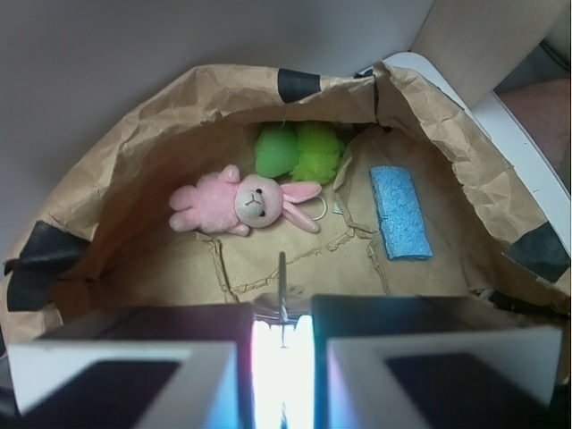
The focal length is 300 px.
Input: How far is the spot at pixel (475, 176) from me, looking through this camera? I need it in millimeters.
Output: 122 millimetres
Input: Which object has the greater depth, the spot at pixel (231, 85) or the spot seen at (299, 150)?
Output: the spot seen at (299, 150)
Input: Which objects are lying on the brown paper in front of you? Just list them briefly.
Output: Pink plush bunny, fuzzy green object, blue sponge-like block
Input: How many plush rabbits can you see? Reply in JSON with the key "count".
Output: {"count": 1}
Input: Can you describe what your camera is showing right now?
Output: My gripper is over crumpled brown paper with black tape on its edges, holding a pink plush bunny, a fuzzy bright green object and a blue, sponge-like block.
